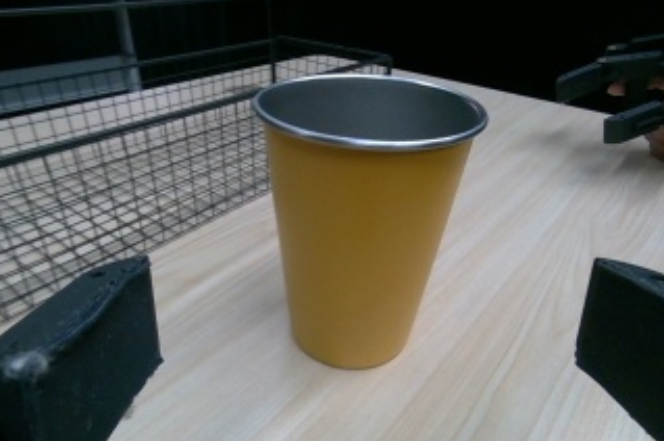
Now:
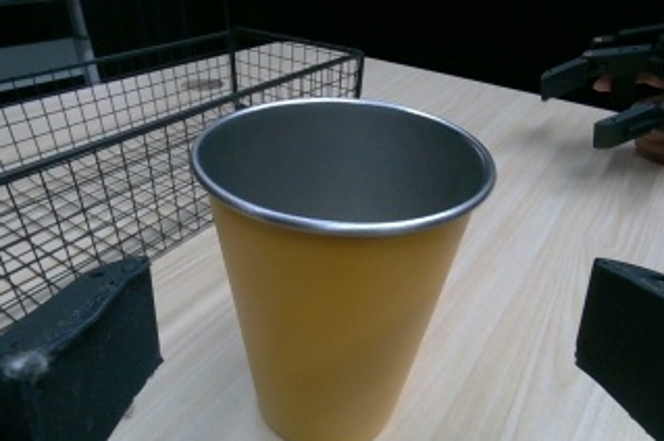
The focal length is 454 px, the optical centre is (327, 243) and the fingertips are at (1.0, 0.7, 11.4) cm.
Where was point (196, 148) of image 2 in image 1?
[252, 97]
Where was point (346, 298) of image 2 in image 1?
[369, 209]
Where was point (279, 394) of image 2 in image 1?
[309, 309]
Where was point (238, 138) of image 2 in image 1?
[284, 99]
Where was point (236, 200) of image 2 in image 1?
[286, 126]
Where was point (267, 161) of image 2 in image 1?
[306, 122]
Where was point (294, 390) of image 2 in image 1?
[321, 302]
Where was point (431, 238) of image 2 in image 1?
[437, 159]
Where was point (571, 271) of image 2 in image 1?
[575, 248]
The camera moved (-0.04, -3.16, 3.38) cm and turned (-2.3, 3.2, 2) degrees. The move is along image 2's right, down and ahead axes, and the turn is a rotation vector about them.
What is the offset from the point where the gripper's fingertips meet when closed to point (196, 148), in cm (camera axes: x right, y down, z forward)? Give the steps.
Same point in image 1: (252, 97)
Lens distortion: small
Without the rotation = (252, 97) rotated by (2.3, -3.2, -2) degrees = (219, 78)
Shift in y = 78 - 148 = -70 px
Pixels from centre = 78 - 243 = -165 px
Depth = (focal length · move down - pixels from centre · move ahead) / shift = (454 · (-3.16) - (-165) · 3.38) / (-70) = (-1434.64 - (-557.7)) / (-70) = -876.94 / (-70) = 12.5 cm
Right of the camera = (x - centre x) · depth / focal length = (196 - 327) · 12.5 / 454 = -3.6 cm
Down from the camera = (y - centre y) · depth / focal length = (148 - 243) · 12.5 / 454 = -2.6 cm
From the fingertips = (right, down, depth) - fingertips = (-3.6, -2.6, 12.5) - (1.0, 0.7, 11.4) = (-4.6, -3.3, 1.1) cm
Is that point where the fingertips would close? no
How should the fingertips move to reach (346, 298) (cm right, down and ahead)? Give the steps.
Same point in image 1: (369, 209)
Lens distortion: small
Without the rotation = (369, 209) rotated by (2.3, -3.2, -2) degrees = (342, 190)
Shift in y = 190 - 298 = -108 px
Pixels from centre = 190 - 243 = -53 px
Depth = (focal length · move down - pixels from centre · move ahead) / shift = (454 · (-3.16) - (-53) · 3.38) / (-108) = (-1434.64 - (-179.14)) / (-108) = -1255.5 / (-108) = 11.6 cm
Right of the camera = (x - centre x) · depth / focal length = (346 - 327) · 11.6 / 454 = 0.5 cm
Down from the camera = (y - centre y) · depth / focal length = (298 - 243) · 11.6 / 454 = 1.4 cm
From the fingertips = (right, down, depth) - fingertips = (0.5, 1.4, 11.6) - (1.0, 0.7, 11.4) = (-0.5, 0.7, 0.2) cm
Is that point where the fingertips would close? yes
